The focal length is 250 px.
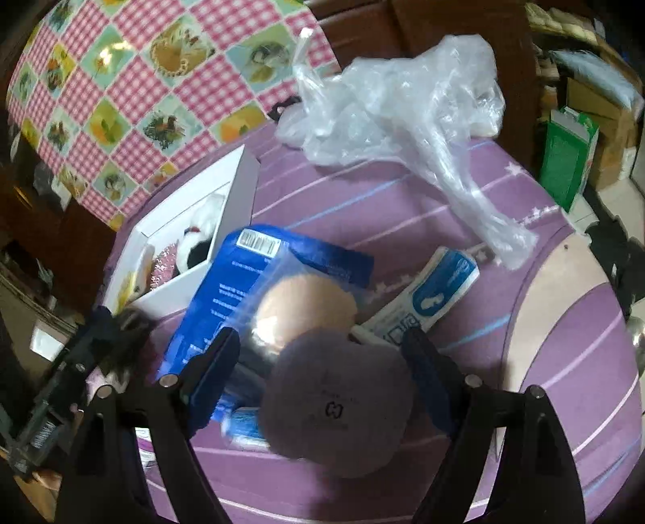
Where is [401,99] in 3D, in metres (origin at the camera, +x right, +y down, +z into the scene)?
(0.042, -0.087, 0.103)

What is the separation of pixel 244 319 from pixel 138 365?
0.21 metres

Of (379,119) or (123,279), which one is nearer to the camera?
(379,119)

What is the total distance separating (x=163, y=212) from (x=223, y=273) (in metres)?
0.30

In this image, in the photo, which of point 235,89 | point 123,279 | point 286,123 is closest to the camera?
point 286,123

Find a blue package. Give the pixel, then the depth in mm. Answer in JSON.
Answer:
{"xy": [234, 290], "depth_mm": 139}

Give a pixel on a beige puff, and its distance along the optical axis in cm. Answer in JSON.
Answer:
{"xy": [306, 310], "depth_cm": 12.0}

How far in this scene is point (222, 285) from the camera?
14.1 cm

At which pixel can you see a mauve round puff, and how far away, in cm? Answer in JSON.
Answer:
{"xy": [339, 407], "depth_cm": 8.4}

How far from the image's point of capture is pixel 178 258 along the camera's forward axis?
0.20 m

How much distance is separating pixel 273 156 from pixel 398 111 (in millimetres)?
230

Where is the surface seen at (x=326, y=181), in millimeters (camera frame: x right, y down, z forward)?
(6, -80, 223)

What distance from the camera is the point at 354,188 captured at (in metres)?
0.20

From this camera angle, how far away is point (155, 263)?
0.25m

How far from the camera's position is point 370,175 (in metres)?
0.20

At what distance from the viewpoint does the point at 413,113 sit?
9.1cm

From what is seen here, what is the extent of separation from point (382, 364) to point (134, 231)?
1.500 ft

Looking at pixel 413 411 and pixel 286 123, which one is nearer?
pixel 413 411

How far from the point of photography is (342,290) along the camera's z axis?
5.06 inches

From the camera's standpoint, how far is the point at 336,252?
14.9cm
